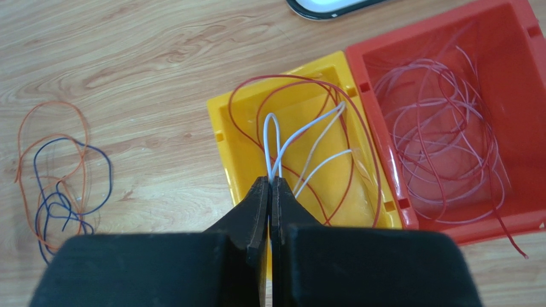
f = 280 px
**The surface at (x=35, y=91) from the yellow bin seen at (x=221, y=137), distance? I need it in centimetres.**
roughly 33.7 cm

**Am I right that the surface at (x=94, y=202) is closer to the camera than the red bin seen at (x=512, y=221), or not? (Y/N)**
N

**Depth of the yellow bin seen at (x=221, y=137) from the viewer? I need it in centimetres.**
22.9 cm, roughly.

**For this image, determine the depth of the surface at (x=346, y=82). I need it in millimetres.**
About 207 mm.

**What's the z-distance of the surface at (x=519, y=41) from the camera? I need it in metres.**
Maybe 0.186 m.

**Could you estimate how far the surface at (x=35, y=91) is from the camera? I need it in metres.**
Somewhere near 0.383 m.

